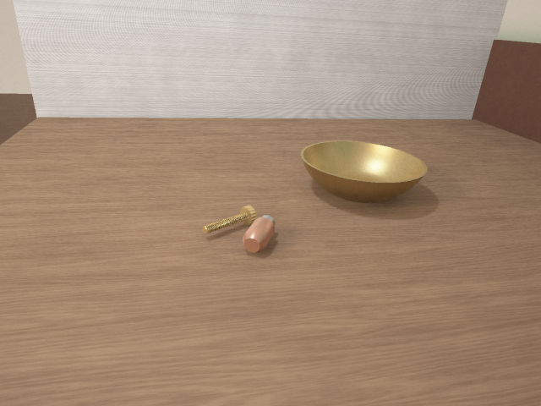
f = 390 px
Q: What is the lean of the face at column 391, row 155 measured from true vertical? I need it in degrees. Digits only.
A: 27
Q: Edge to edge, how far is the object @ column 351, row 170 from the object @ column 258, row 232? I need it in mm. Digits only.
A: 85
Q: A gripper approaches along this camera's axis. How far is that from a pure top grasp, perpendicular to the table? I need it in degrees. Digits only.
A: 64
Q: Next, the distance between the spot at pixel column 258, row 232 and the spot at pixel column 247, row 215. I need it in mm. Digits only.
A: 51
